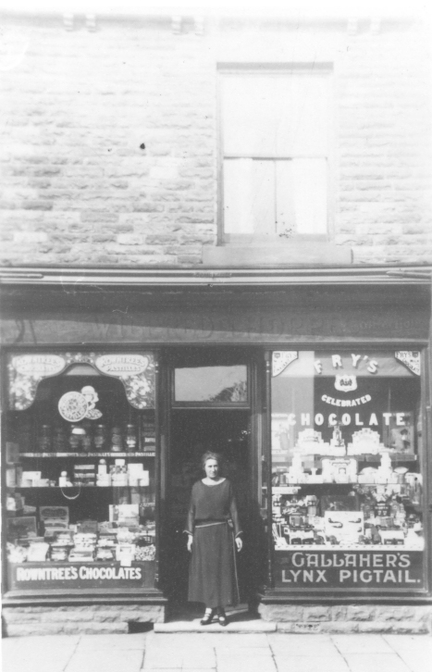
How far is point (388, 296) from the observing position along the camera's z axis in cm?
668

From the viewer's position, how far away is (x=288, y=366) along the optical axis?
6895 millimetres

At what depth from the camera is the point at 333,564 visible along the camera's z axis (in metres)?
6.75

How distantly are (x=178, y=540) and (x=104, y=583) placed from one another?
0.95 m

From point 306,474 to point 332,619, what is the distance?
4.97 feet

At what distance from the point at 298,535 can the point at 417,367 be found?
2.28 metres

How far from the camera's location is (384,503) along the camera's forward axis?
7004mm

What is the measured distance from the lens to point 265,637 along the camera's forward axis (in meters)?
6.40

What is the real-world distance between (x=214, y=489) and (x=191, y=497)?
286mm

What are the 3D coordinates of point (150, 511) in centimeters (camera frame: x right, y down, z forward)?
(-73, 194, 695)

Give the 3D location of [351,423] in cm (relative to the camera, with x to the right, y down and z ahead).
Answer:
(153, 98, 704)

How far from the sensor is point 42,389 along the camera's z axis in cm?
695

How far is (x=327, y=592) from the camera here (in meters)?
6.65

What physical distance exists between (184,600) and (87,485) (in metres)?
1.75

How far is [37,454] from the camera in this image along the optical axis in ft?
22.8

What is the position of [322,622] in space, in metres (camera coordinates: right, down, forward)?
(1.12, 3.02, 6.60)

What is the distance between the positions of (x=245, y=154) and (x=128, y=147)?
1.32 m

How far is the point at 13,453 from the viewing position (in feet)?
22.7
